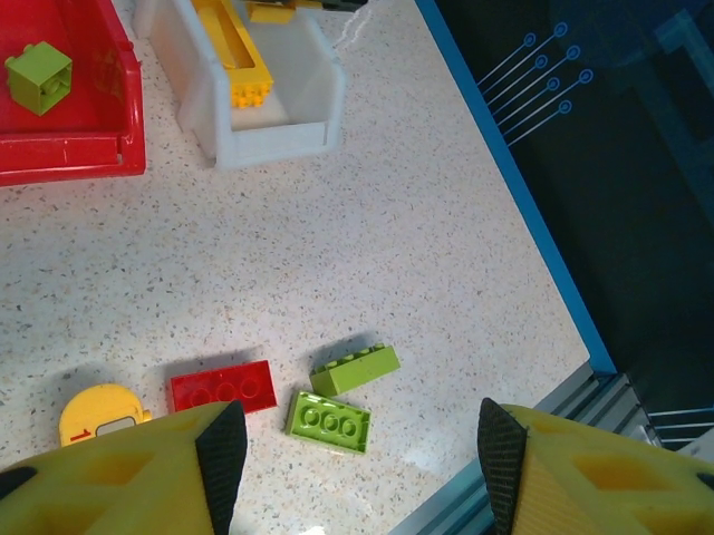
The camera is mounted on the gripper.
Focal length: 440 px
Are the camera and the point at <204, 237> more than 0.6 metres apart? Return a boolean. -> False
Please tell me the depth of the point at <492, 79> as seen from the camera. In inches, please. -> From where the picture was taken, the point at <492, 79> is about 26.0 inches away.
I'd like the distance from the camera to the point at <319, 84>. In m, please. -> The distance between the lens and the point at <319, 84> is 0.371 metres.
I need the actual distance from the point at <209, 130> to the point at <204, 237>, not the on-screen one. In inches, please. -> The direct distance between the point at <209, 130> and the point at <204, 237> works out to 3.2 inches.
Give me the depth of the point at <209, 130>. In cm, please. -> Looking through the camera, the point at <209, 130> is about 32.9 centimetres away.
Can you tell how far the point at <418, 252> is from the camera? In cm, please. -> From where the picture was taken, the point at <418, 252> is about 45.5 centimetres away.
